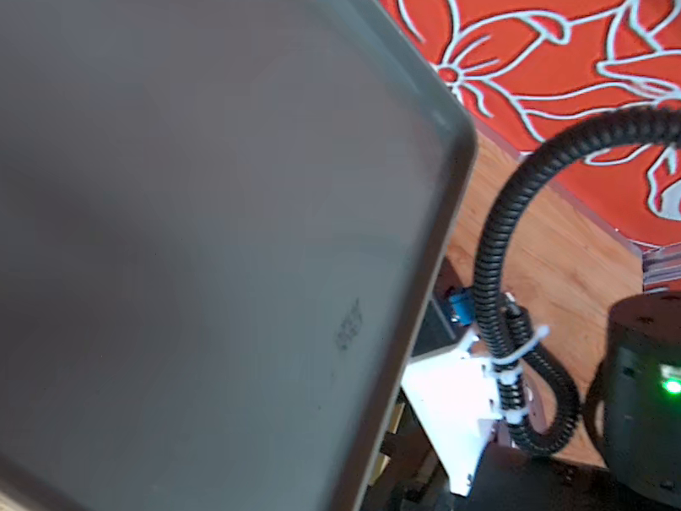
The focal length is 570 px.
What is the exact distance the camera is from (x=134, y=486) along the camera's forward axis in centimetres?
12.7

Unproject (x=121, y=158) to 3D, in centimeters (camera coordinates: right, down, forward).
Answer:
(-5.9, -2.5, 14.7)

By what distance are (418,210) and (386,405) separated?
2.97 inches

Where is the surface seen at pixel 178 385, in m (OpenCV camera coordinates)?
(-0.043, 0.032, 0.143)

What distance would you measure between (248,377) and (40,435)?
6.1cm

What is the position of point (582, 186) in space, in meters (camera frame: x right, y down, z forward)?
(0.287, -0.076, 0.809)

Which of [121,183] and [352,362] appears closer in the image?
[121,183]

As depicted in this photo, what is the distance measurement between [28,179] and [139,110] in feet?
0.129

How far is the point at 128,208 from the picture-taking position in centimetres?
14.5

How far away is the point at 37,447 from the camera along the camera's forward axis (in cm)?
11.3

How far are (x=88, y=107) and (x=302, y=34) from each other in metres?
0.089

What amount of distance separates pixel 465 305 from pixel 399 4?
0.393m

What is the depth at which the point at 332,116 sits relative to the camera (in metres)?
0.208

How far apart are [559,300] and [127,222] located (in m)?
0.648

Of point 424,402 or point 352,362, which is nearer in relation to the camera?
point 352,362

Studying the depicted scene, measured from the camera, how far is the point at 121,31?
156 millimetres

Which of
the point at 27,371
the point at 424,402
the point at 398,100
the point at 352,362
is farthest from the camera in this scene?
the point at 424,402

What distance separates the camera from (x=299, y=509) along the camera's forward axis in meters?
0.159

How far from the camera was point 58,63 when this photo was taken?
0.140 meters

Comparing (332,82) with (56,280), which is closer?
(56,280)

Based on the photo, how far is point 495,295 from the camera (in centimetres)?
26.4

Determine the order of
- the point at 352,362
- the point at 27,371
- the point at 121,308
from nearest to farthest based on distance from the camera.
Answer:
the point at 27,371
the point at 121,308
the point at 352,362

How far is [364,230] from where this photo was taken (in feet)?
0.677
